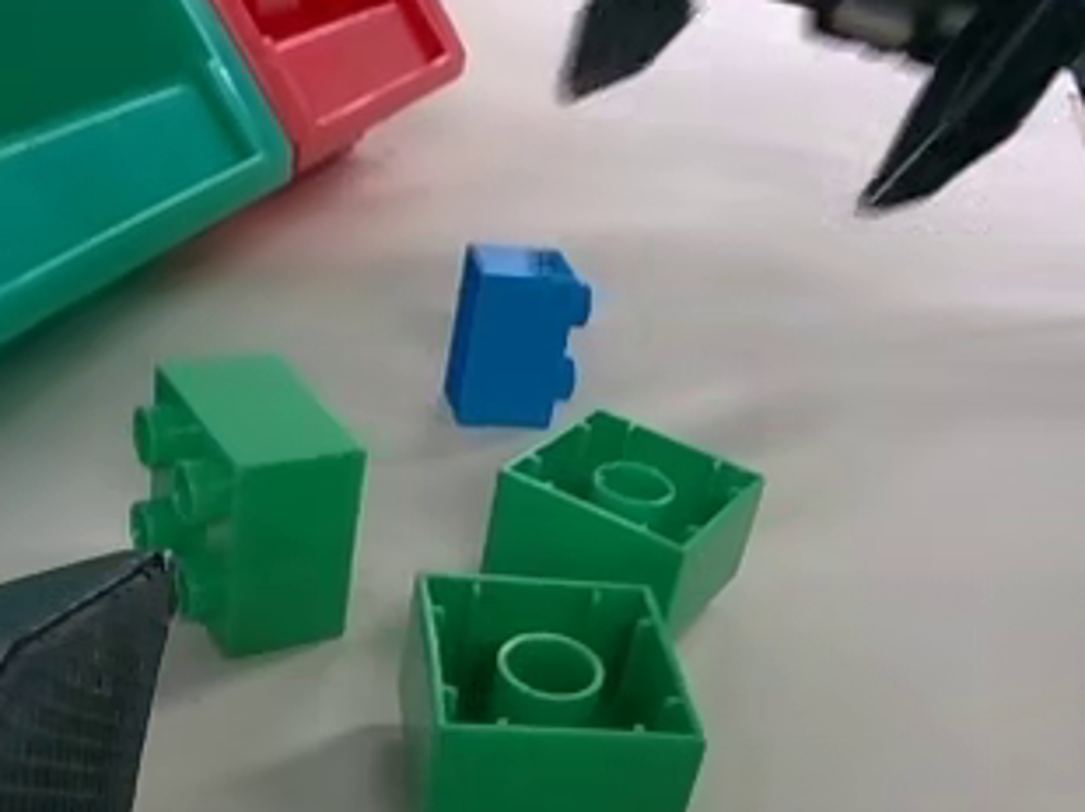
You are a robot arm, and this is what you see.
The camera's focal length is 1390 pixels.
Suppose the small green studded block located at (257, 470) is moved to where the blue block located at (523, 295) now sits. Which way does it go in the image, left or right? right
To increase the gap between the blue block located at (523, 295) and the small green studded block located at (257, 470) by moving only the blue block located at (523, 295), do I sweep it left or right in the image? right
